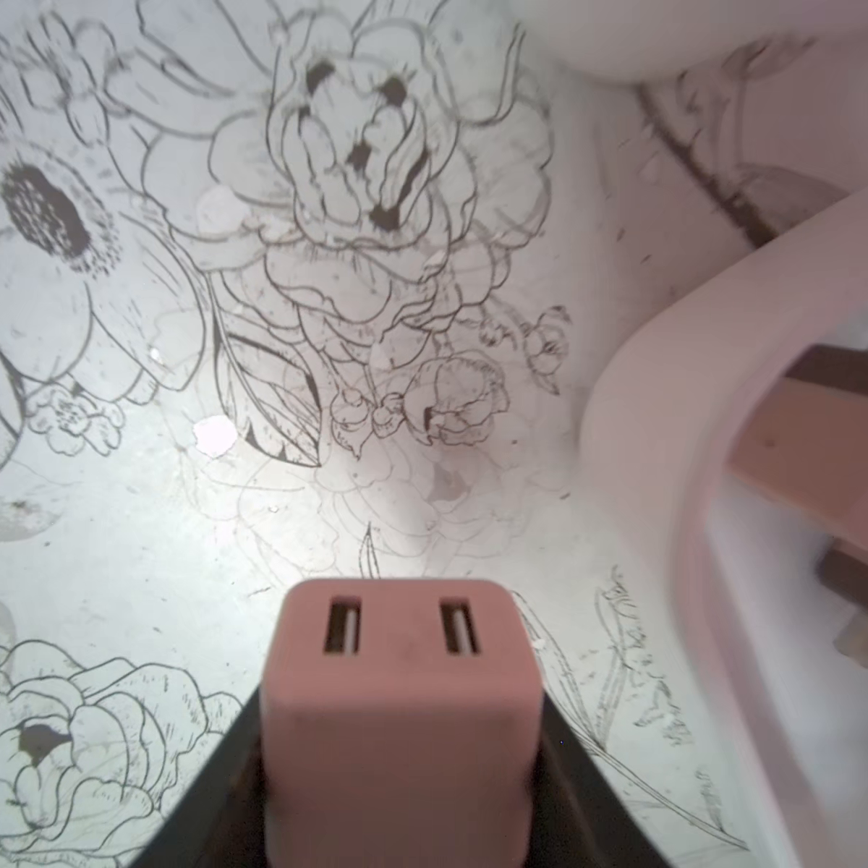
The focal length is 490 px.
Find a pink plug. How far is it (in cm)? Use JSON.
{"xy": [401, 691], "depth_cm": 6.7}
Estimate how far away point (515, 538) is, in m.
0.165
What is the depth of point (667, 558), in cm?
9.7
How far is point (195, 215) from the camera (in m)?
0.128
